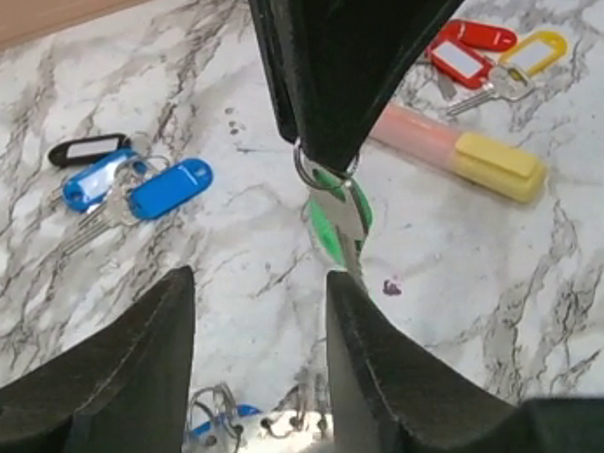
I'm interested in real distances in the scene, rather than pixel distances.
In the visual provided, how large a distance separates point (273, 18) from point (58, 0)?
0.367 metres

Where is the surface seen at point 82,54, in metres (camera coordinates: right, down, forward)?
(-0.148, -0.116, 0.455)

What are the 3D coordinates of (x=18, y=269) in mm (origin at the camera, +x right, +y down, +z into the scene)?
(-146, 22, 349)

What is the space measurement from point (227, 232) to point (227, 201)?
0.021m

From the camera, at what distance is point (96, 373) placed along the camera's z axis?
0.090 metres

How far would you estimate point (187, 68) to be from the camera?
434mm

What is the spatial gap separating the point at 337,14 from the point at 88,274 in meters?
0.239

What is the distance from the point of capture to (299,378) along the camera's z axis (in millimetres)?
298

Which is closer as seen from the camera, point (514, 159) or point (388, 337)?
point (388, 337)

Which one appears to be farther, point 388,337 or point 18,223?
point 18,223

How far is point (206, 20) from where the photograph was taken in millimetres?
464

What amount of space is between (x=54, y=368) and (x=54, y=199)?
0.304 metres

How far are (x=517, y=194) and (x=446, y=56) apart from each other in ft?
0.372

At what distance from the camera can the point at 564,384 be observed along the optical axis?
0.284 meters

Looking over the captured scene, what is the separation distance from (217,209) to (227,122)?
6.5 centimetres

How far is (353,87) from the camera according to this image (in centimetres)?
15.6

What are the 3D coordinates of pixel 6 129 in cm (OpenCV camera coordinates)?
(-18.3, -6.0, 41.6)

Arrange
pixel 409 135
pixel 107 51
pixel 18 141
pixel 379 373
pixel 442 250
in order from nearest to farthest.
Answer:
pixel 379 373 < pixel 442 250 < pixel 409 135 < pixel 18 141 < pixel 107 51

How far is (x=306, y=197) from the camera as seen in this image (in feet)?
1.178

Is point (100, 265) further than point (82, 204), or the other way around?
point (82, 204)

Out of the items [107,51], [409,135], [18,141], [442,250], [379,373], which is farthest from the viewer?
[107,51]

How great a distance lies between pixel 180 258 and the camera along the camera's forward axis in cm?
34.3

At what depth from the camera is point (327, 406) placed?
0.284 meters
